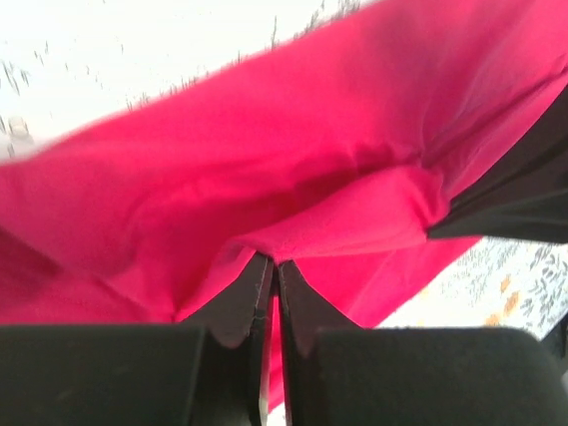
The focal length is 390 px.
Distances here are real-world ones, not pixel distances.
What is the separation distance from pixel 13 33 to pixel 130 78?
0.044 meters

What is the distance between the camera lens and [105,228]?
17.1cm

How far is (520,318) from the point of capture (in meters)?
0.455

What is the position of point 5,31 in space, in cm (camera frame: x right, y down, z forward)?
(-10.3, -6.8, 14.1)

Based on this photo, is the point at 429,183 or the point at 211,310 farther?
the point at 429,183

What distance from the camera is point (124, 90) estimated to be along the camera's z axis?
0.168m

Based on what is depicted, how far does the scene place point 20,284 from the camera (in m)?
0.165

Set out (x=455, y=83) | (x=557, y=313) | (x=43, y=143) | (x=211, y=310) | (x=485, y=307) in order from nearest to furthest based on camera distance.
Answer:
(x=211, y=310), (x=43, y=143), (x=455, y=83), (x=485, y=307), (x=557, y=313)

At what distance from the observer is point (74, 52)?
15.5 cm

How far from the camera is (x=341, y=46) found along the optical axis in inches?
8.50

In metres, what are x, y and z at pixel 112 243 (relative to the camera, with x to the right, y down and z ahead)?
(-0.077, 0.014, 0.174)

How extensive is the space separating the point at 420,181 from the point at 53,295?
0.666 ft

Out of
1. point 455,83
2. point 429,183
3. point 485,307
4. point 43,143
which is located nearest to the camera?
point 43,143

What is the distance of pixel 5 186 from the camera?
0.486 feet

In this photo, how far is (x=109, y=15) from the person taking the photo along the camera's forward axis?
0.517 feet

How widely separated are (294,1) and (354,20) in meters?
0.039

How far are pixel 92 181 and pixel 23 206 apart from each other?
0.027 metres

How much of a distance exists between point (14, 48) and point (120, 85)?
0.039 m

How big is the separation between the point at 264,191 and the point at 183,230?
0.047 metres

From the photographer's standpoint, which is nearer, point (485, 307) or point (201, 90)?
point (201, 90)

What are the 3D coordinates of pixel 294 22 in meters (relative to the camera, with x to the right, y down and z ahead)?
(0.006, -0.099, 0.202)

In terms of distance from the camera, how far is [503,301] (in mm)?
419
